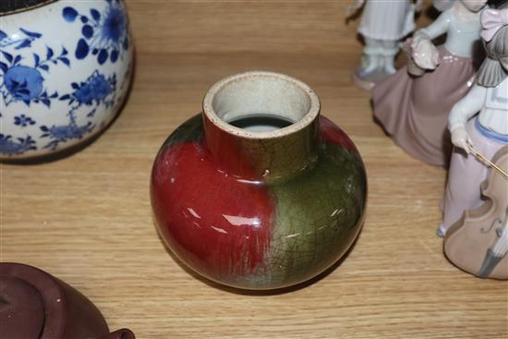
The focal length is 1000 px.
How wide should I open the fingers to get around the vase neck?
Close to 6.7 cm.
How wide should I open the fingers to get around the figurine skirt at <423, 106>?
Close to 7.5 cm.
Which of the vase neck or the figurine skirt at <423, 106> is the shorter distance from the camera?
The vase neck, I think.
